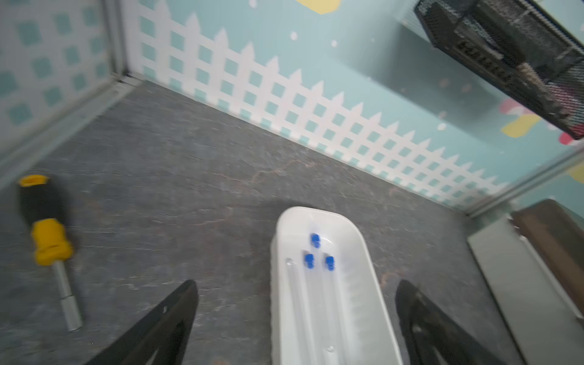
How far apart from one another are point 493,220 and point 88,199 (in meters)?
1.094

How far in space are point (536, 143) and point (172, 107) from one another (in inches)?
38.55

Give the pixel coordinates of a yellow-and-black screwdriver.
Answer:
(47, 233)

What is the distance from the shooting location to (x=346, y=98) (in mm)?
525

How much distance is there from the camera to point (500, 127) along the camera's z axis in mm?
563

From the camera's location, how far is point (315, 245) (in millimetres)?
374

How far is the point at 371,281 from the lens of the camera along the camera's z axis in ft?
1.035

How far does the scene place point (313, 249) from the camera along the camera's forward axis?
1.221 feet

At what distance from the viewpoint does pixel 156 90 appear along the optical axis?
461 millimetres

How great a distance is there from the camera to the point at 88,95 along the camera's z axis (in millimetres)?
405

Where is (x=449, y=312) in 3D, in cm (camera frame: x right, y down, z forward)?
(32.5, 26.5, 42.7)

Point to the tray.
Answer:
(275, 252)

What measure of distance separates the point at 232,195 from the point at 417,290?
1.098 feet

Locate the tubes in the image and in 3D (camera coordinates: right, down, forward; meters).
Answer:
(316,300), at (0.034, 0.180, 0.320)

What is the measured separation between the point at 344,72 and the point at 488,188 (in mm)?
658

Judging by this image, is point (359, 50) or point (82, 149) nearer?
point (82, 149)

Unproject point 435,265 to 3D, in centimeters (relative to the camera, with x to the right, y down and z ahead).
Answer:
(34.5, 20.2, 49.8)

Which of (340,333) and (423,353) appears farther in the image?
(340,333)

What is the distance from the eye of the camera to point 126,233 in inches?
10.73
